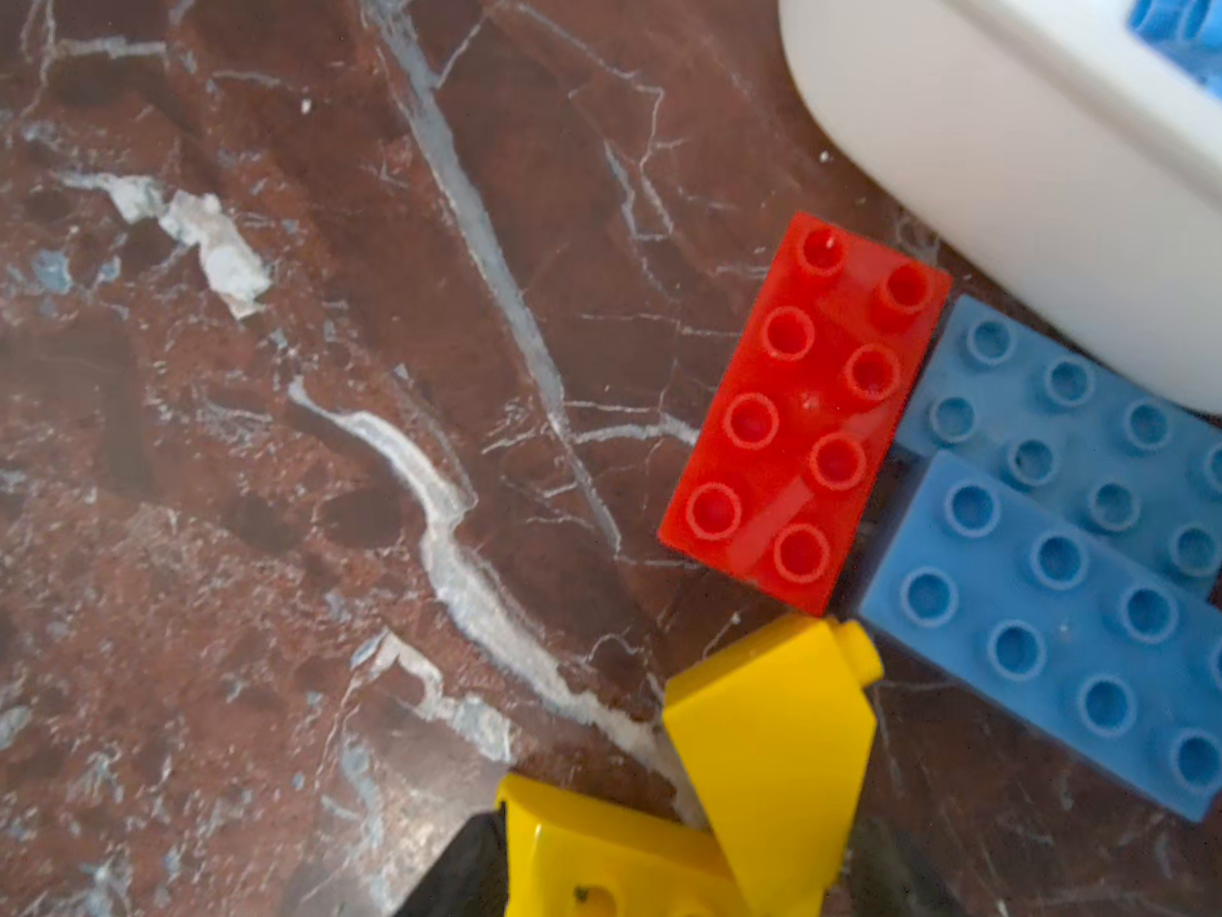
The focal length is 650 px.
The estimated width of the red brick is 3.2 cm.
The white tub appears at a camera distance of 10.1 cm.
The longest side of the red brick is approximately 6.4 cm.
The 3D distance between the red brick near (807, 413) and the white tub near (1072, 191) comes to 5.2 cm.
